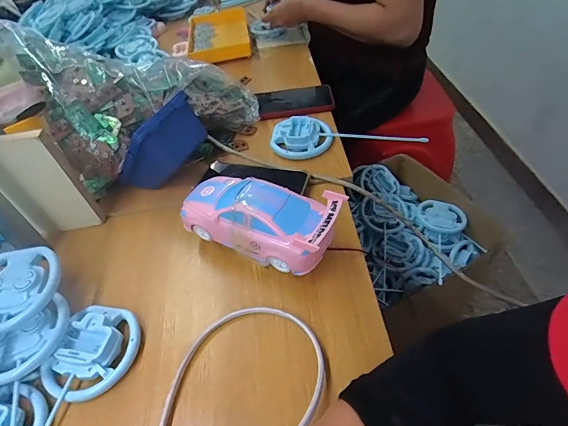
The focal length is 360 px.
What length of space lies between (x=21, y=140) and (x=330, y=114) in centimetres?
46.1

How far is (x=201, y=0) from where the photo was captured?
1152mm

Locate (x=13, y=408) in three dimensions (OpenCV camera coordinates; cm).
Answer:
(-26.0, 18.8, 35.0)

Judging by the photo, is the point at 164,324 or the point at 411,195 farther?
the point at 411,195

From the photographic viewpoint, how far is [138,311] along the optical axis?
17.35 inches

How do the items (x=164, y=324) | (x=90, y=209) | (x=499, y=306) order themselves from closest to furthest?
(x=164, y=324)
(x=90, y=209)
(x=499, y=306)

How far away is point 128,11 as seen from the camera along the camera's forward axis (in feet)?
3.23

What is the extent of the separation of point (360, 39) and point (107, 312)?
26.93 inches

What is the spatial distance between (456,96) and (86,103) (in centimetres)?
118.0

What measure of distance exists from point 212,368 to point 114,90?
432 millimetres

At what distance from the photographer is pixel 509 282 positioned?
3.524ft

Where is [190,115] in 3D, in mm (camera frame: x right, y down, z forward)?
(-140, -146, 547)

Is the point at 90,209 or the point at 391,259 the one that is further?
the point at 391,259

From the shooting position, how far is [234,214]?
1.363 ft

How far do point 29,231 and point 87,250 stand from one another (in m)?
0.07

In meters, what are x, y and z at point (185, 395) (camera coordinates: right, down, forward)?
(-0.098, 0.181, 0.362)

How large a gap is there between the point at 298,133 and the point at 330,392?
39.9 cm

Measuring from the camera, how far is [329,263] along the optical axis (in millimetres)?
452

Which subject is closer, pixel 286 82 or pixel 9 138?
pixel 9 138

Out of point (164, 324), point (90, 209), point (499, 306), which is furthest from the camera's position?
point (499, 306)

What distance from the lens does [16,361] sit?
37.7 cm

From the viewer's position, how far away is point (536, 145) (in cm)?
105.5

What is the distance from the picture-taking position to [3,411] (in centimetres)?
34.8
